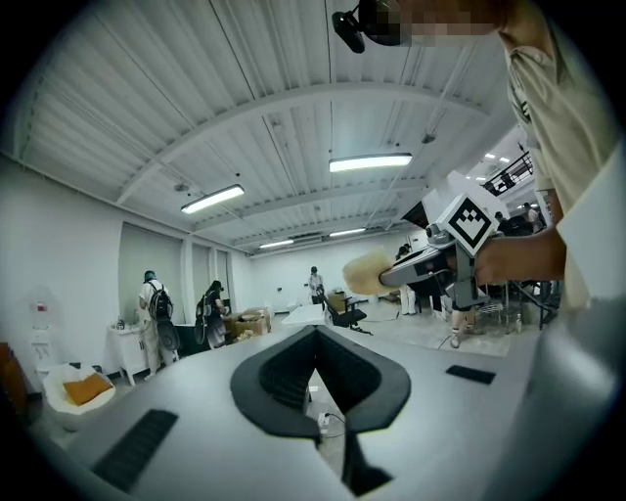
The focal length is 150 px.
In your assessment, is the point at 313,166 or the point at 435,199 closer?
the point at 313,166

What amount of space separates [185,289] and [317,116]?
4083 mm

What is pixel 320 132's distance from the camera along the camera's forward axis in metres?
1.530

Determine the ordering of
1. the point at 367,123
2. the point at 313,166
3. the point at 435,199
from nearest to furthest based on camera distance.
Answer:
the point at 367,123 → the point at 313,166 → the point at 435,199

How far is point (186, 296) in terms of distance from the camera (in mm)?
2723

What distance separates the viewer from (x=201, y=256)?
11.804 feet

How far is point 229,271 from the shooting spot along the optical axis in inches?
181.91

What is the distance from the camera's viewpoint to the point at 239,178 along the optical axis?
2.062m

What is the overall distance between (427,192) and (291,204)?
10.521 feet

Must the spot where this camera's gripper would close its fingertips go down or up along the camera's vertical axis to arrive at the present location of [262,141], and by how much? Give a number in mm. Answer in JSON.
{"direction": "up", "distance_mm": 1413}

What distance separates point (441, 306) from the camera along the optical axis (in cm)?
217.1

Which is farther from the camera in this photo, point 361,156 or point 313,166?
point 313,166

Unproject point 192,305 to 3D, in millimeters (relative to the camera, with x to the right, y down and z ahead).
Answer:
(-2801, 1243, 2774)

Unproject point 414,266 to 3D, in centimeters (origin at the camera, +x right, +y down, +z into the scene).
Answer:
(15.2, 2.1, 19.7)

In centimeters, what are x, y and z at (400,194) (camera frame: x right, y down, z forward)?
(221.5, -147.3, 328.4)

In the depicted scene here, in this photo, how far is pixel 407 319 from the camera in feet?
8.817

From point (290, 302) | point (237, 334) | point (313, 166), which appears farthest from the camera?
point (290, 302)

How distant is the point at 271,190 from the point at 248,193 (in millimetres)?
422

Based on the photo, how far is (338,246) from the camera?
16.197ft

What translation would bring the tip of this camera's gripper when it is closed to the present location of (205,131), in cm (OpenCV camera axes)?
(-104.0, -122.3, 89.3)

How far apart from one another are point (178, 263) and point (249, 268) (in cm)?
246.9

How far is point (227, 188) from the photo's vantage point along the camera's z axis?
1.807 meters

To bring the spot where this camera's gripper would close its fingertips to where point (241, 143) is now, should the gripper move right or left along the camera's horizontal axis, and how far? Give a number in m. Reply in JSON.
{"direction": "left", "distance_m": 0.877}

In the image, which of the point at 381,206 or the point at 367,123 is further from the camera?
the point at 381,206

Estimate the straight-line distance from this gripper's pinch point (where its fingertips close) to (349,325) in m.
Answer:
2.781

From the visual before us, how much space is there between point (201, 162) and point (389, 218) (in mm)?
4830

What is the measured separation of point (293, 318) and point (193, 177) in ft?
9.403
